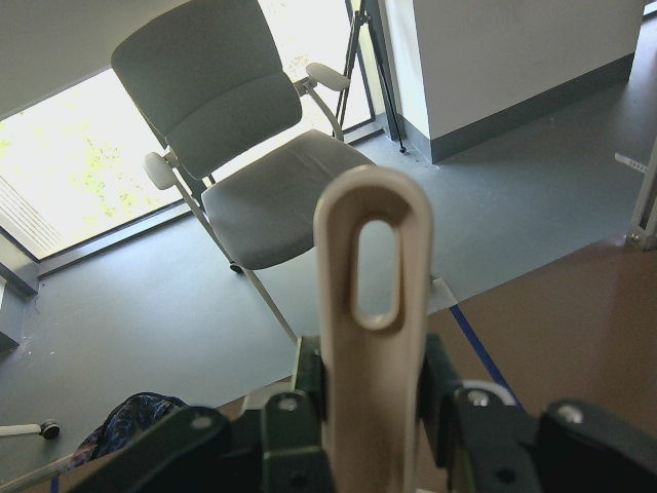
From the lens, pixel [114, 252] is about 201.2 cm away.
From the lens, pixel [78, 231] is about 213.6 cm away.
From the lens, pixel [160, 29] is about 107.2 cm away.
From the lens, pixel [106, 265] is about 196.7 cm away.
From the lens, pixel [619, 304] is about 48.0 cm away.
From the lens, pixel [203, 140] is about 123.6 cm away.
